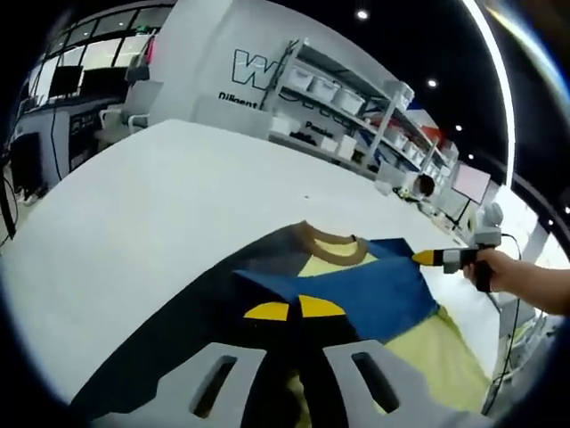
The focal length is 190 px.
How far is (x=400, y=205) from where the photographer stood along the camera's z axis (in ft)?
1.90

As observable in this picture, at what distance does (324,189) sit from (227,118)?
0.74m

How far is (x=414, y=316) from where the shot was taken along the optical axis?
0.16 metres

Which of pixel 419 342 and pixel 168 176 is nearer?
pixel 419 342

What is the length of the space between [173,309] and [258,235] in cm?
13.7

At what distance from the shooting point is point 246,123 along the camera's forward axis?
91.8 cm

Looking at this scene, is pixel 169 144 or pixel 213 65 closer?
pixel 169 144

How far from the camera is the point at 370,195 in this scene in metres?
0.53

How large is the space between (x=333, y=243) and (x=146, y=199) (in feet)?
0.85

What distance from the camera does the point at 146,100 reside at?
3.835 feet

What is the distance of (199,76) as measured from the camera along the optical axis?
156.7 centimetres

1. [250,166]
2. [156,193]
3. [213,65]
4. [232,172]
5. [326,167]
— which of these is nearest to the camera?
[156,193]

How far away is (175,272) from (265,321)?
4.21 inches

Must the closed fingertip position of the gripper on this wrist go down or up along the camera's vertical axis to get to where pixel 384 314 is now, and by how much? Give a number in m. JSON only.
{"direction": "down", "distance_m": 0.050}

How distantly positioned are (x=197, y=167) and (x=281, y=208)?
0.18 m

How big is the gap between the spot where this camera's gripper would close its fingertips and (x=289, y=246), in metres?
0.08

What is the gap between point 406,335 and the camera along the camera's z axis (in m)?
0.14

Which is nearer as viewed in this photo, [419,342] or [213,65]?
[419,342]

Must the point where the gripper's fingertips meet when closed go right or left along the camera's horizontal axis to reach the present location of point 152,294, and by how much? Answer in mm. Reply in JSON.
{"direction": "left", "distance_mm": 106}

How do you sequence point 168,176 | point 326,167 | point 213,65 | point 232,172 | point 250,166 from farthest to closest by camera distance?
point 213,65
point 326,167
point 250,166
point 232,172
point 168,176

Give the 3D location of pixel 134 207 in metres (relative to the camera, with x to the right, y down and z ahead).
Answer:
(-0.191, -0.008, 0.177)

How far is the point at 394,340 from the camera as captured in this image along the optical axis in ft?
0.45

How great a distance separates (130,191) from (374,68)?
9.003 ft

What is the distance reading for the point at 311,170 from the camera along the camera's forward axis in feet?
1.72

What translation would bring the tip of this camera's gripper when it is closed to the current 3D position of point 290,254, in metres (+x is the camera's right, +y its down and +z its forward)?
(0.004, -0.006, 0.077)

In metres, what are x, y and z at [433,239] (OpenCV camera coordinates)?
(0.417, 0.075, 0.427)

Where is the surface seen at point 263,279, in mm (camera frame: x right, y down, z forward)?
(-19, 49, 134)
